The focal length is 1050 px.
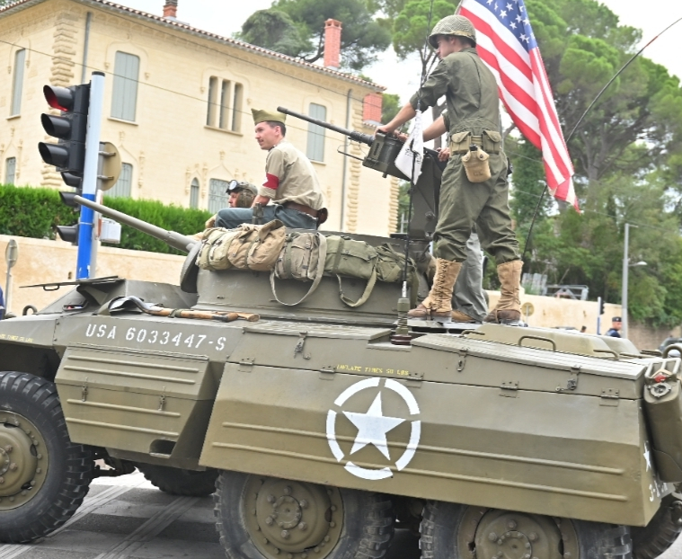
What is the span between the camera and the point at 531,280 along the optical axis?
45.7 meters

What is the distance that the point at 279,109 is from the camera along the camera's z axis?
21.4 ft

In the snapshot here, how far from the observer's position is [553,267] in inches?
2000

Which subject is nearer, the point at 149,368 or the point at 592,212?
the point at 149,368

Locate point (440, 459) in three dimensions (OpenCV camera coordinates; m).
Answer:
(0.48, 0.87, 5.11)

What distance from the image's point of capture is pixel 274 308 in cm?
633

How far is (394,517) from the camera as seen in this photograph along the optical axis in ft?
18.8

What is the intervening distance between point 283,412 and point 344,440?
370mm

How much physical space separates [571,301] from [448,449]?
3902cm

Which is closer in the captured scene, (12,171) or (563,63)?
(12,171)

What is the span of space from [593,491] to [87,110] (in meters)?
6.64

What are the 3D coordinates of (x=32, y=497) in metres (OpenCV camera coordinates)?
(-1.84, 1.30, 6.32)

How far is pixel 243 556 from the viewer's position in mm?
5610

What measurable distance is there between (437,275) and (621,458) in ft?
5.59

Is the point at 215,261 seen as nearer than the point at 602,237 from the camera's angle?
Yes

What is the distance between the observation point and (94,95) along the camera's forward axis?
31.7 feet

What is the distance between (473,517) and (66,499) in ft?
8.31

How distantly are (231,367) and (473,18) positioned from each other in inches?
131

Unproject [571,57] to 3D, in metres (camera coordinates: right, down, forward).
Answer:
(9.61, -9.25, 43.43)

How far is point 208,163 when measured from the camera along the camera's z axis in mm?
35936

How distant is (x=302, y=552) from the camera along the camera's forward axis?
219 inches

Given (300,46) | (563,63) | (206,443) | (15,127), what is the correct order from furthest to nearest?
(300,46) > (563,63) > (15,127) > (206,443)

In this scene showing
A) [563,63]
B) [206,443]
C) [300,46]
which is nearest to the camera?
[206,443]
